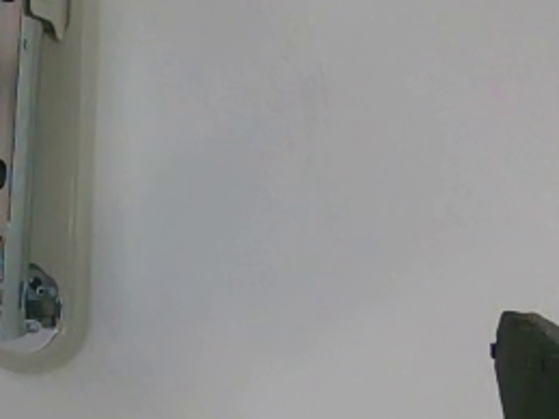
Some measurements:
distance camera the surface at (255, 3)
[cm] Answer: 27.7 cm
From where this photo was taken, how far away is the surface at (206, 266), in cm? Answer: 27.9 cm
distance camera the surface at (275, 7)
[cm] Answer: 27.6 cm
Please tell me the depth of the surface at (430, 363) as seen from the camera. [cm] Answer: 26.4 cm
